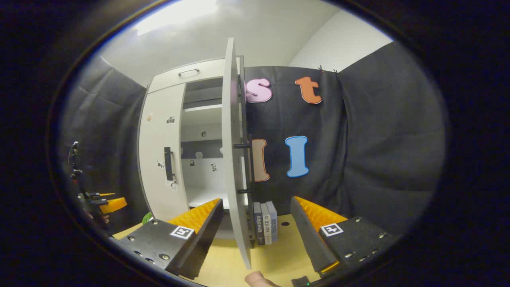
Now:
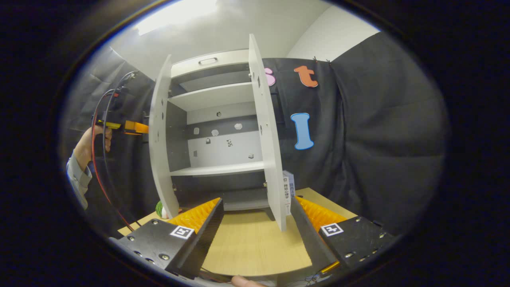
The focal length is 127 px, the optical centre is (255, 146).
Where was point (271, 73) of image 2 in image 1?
[267, 85]
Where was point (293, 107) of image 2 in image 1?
[289, 128]
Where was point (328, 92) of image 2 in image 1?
[332, 110]
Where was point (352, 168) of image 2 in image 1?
[347, 195]
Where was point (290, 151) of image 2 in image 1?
[281, 178]
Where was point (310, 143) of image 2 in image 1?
[305, 170]
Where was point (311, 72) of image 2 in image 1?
[315, 85]
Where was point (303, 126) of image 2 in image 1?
[299, 152]
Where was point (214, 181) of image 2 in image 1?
hidden
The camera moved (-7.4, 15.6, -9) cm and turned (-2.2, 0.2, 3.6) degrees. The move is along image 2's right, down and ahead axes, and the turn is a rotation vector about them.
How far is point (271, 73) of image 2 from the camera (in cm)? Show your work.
Same point in image 1: (267, 85)
Lens distortion: too large to triangulate
Depth by eye ≈ 89.3 cm
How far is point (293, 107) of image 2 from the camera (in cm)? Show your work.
Same point in image 1: (289, 128)
Lens distortion: too large to triangulate
Depth by eye ≈ 89.1 cm
